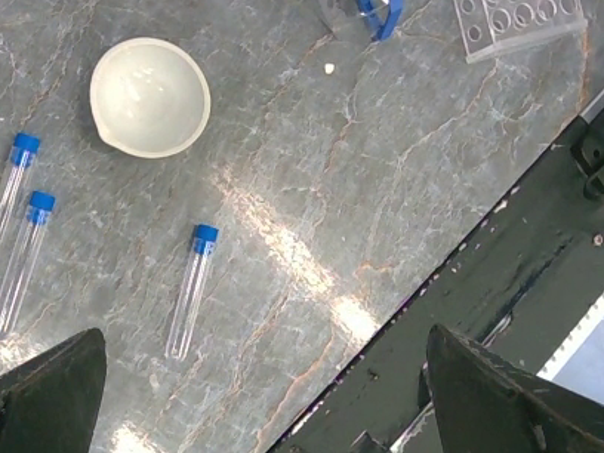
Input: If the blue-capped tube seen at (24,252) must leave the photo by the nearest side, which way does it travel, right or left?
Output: Left
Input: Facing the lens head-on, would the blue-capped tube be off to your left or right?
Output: Right
